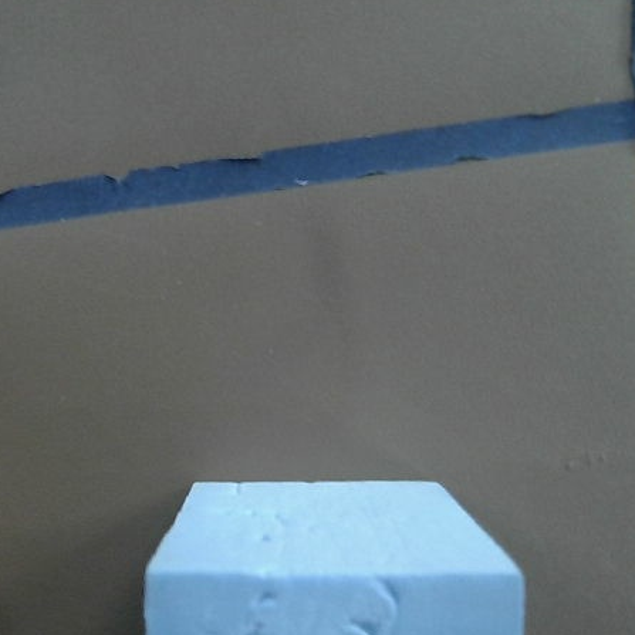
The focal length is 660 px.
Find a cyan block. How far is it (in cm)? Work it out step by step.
Pixel: (371, 576)
Opposite edges: (145, 578), (522, 578)
Span in pixels = 522 - 145 = 377 px
Actual span ≈ 5.9 cm
Depth = focal length · actual span / span in pixels = 660 · 5.9 / 377 = 10.3 cm
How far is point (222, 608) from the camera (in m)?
0.10
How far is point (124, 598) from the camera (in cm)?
16.3
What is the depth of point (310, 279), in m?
0.16
